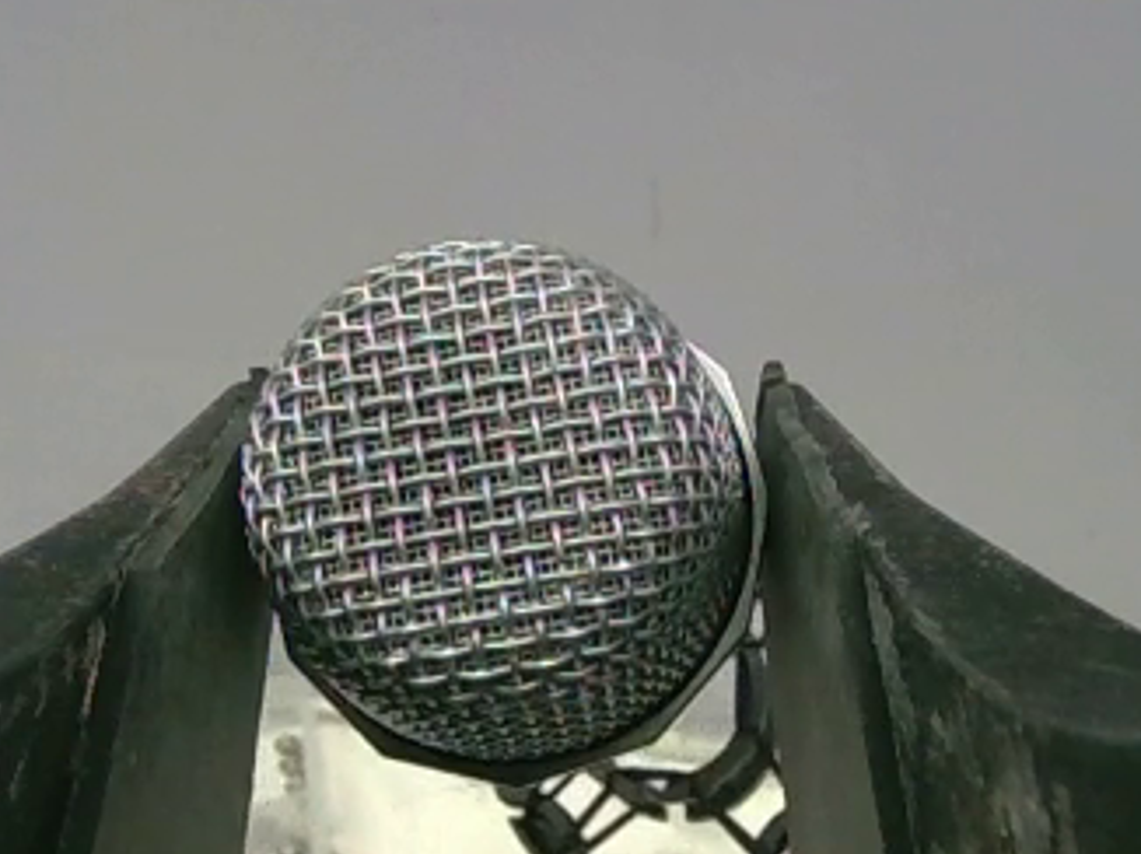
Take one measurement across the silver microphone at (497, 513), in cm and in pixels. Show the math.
Real size ≈ 4.1 cm
Edges: (322, 689), (678, 333)
Apparent size = sqrt((678 - 322)^2 + (689 - 333)^2) = 503 px
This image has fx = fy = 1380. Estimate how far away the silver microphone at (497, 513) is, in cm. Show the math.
Depth = focal length * real size / apparent size = 1380 * 4.1 / 503 = 11.2 cm
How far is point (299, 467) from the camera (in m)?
0.124
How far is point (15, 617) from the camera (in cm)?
8.5
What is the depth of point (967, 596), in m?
0.088
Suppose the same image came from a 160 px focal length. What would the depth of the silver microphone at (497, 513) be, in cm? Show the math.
Depth = focal length * real size / apparent size = 160 * 4.1 / 503 = 1.3 cm
